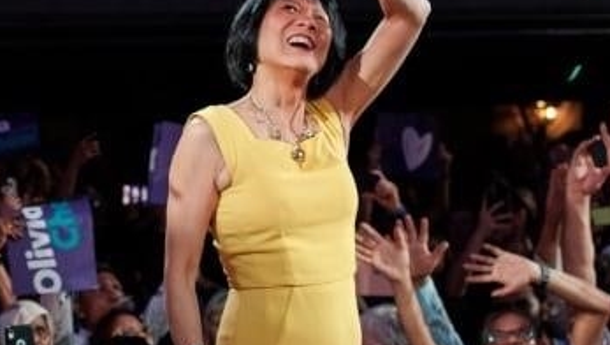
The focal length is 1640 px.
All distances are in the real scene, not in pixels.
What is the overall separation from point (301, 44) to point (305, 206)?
38 centimetres

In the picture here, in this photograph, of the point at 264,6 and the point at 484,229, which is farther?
the point at 484,229

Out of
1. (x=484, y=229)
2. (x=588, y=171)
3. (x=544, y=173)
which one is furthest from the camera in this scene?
(x=544, y=173)

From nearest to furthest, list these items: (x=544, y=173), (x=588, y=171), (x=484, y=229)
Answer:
(x=588, y=171) < (x=484, y=229) < (x=544, y=173)

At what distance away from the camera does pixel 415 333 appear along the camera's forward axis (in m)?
5.52

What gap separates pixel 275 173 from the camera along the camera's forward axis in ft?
11.4

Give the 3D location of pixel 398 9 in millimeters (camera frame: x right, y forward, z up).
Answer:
(202, 3607, 354)

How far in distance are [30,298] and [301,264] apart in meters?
3.71

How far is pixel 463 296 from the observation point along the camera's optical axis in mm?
7769

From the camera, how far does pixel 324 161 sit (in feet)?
11.6

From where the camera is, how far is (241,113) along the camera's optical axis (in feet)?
11.7

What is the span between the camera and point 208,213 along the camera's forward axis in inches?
137

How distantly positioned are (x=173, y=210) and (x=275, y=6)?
0.52 metres

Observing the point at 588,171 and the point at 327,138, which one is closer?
the point at 327,138

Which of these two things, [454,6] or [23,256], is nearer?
[23,256]

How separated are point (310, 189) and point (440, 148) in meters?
5.66

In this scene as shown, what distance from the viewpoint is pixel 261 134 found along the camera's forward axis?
11.5 feet

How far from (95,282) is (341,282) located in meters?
3.05

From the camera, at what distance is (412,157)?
8.92 m

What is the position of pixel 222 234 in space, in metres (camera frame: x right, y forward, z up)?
(-0.18, 3.49, -0.13)

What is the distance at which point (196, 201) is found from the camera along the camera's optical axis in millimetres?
3464

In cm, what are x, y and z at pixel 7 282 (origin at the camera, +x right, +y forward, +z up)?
(-128, 697, -47)

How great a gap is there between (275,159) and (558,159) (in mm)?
5837
